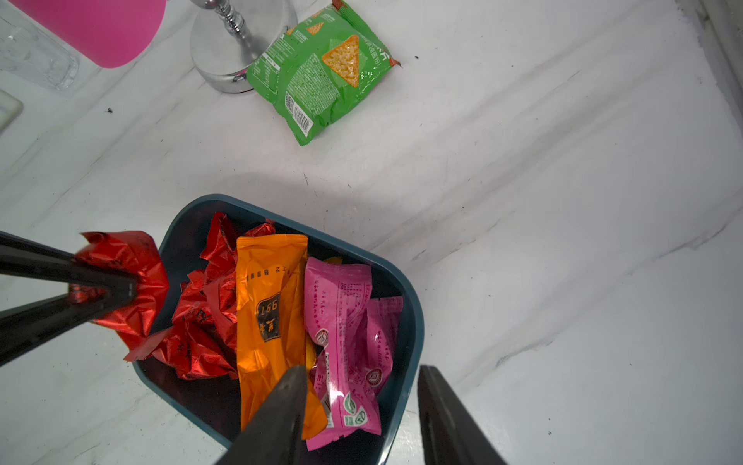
<question>If the gripper moves 20 cm in the direction it points, is it still short of the pink tea bag @ (336, 285), or not?</question>
<answer>No</answer>
<question>Where is the pink tea bag @ (336, 285) left-right relative to the gripper fingers, and how far? No need to be exact.</question>
<answer>Left: 2 cm</answer>
